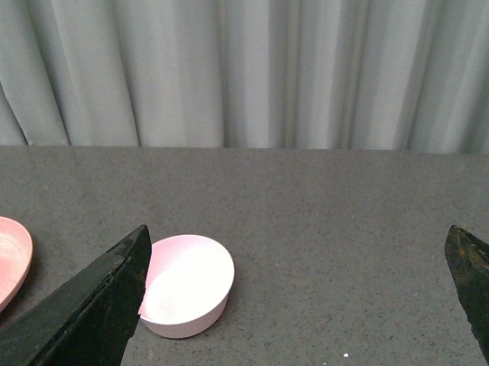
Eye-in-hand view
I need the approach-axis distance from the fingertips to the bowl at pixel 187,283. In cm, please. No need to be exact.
23 centimeters
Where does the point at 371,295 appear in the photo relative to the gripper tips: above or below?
Below
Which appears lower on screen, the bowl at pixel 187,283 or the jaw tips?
The bowl at pixel 187,283
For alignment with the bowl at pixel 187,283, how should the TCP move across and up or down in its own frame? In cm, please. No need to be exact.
Left 10 centimeters, then down 29 centimeters
